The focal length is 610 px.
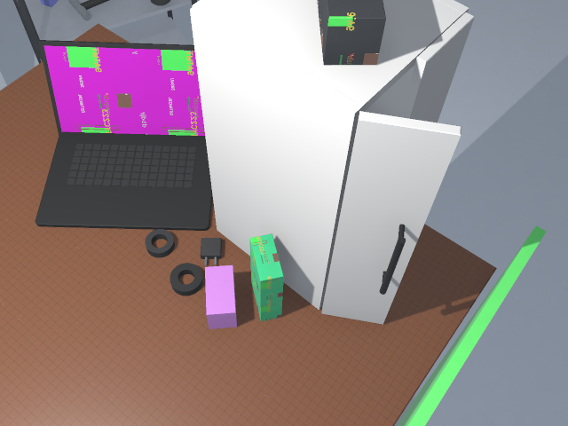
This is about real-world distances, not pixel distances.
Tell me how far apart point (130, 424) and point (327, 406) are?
1.116ft

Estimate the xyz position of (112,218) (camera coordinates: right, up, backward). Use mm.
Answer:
(-352, -12, -1261)

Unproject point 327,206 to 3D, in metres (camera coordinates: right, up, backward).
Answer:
(0.064, 0.010, -0.894)

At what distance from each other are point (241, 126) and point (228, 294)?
0.344m

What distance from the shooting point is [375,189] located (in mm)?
813

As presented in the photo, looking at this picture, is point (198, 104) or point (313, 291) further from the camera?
point (198, 104)

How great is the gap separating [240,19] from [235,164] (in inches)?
10.83

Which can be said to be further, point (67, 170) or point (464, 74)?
point (464, 74)

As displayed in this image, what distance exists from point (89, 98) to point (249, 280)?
1.741 ft

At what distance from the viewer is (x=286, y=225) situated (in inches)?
40.61

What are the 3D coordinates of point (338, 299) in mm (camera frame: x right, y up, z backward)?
(98, -156, -1105)

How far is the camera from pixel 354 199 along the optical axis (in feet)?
2.756

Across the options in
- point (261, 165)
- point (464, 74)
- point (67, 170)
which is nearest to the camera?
point (261, 165)

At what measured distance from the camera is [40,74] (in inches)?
58.85

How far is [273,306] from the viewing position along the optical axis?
1115mm

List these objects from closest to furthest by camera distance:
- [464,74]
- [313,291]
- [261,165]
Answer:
1. [261,165]
2. [313,291]
3. [464,74]

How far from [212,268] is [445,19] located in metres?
0.601

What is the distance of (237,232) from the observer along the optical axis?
1201mm

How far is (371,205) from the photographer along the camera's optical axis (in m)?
0.845

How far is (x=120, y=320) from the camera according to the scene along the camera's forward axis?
1.152 meters

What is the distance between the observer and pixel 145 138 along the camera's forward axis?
1380 mm

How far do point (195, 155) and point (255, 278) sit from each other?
37.8 centimetres
